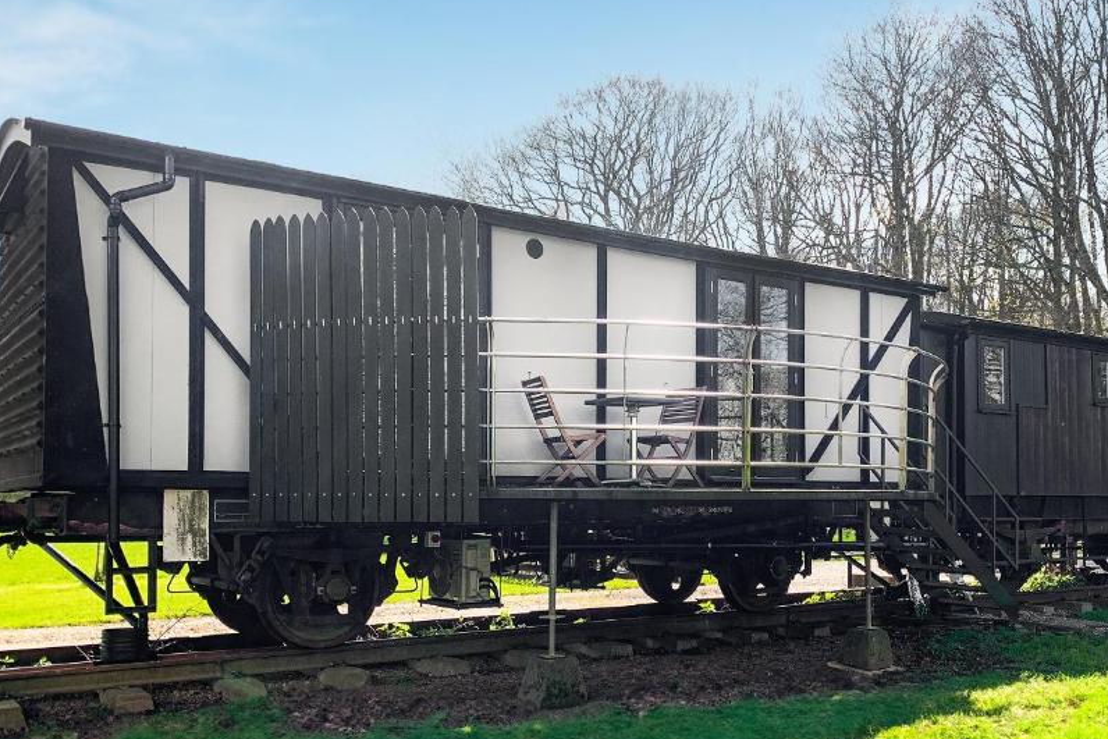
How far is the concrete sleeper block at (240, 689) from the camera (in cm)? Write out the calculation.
Edges: (213, 689), (266, 689)
Physical span ≈ 38.4 cm
Span in pixels = 266 − 213 = 53 px
Focal length ≈ 1050 px
Distance from the camera = focal length × physical span ÷ span in pixels = 1050 × 38.4 ÷ 53 = 760.8 cm
